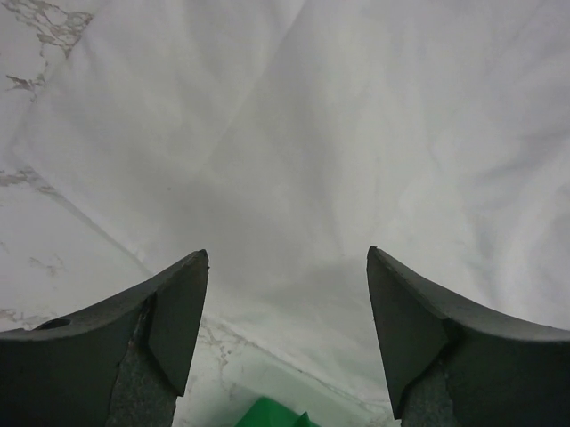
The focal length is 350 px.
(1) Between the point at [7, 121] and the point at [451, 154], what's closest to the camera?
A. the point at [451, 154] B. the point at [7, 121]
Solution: B
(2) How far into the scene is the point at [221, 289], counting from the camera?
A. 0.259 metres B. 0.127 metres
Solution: A
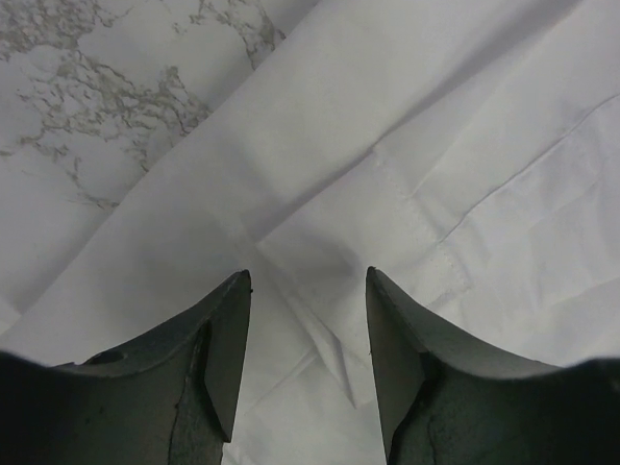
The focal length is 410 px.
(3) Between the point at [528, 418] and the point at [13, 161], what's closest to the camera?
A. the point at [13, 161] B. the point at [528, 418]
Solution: B
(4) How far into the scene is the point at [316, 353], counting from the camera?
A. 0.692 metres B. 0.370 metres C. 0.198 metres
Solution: C
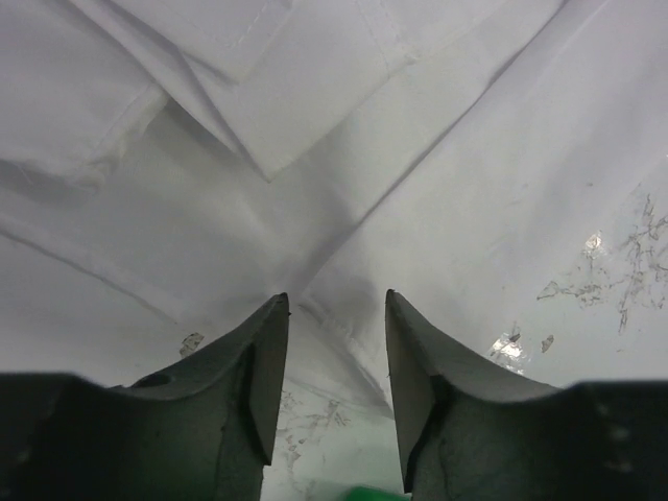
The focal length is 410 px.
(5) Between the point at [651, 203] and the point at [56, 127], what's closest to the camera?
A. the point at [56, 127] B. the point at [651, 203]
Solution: A
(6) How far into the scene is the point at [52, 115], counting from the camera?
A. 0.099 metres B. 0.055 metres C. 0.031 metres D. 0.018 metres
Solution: A
